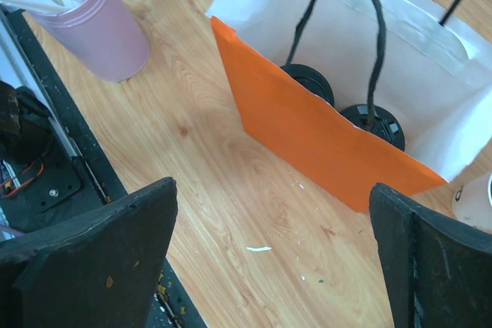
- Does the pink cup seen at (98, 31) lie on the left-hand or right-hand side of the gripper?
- left
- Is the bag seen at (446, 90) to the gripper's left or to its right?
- right
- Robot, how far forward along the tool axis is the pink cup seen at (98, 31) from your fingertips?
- about 29.6 cm
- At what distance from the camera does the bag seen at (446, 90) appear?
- about 30.7 cm
